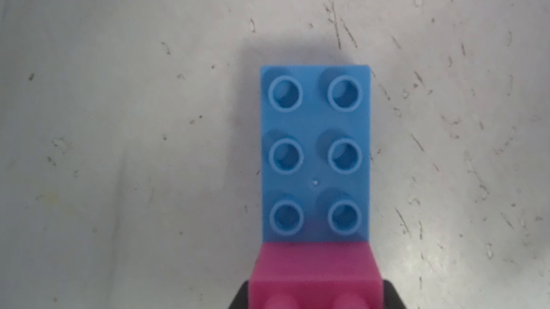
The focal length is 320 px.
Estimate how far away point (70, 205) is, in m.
0.110
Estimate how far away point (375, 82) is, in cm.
10.8
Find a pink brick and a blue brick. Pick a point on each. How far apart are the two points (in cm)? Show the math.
Pink brick: at (315, 297), depth ≈ 7.8 cm
Blue brick: at (315, 101), depth ≈ 8.9 cm
Offset in the image plane ≈ 4.5 cm
Depth offset = 8.9 - 7.8 = 1.1 cm
Straight-line distance = sqrt(offset in the image plane^2 + depth offset^2) = sqrt(4.5^2 + 1.1^2) = 4.6 cm
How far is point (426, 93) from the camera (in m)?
0.108
